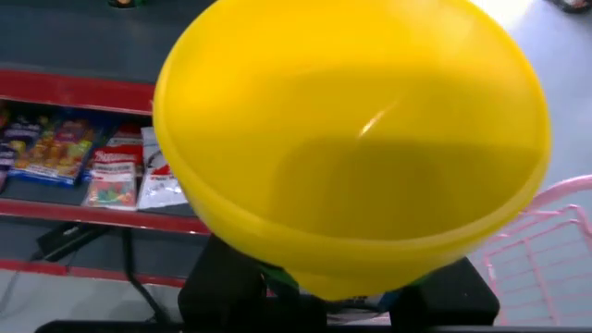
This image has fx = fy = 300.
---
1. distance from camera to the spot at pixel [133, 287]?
41.5 inches.
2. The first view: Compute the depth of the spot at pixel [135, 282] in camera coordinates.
39.9 inches.
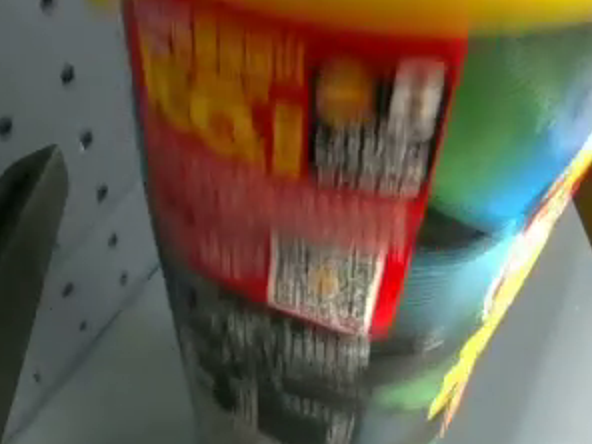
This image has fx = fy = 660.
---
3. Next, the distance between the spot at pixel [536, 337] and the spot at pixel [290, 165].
8.3 inches.
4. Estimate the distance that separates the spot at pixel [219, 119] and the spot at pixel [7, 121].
5.0 inches.
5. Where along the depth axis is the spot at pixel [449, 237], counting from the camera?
2.8 inches.
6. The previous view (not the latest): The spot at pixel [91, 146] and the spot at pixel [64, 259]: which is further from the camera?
The spot at pixel [64, 259].
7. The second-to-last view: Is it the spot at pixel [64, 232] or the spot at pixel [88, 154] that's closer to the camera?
The spot at pixel [88, 154].
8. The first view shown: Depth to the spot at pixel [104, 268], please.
40.3 inches.
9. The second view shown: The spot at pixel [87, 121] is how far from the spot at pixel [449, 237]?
6.0 inches.
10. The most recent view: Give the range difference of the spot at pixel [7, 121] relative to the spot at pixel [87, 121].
-1.0 inches.
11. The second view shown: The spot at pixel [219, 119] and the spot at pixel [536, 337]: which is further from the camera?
The spot at pixel [536, 337].
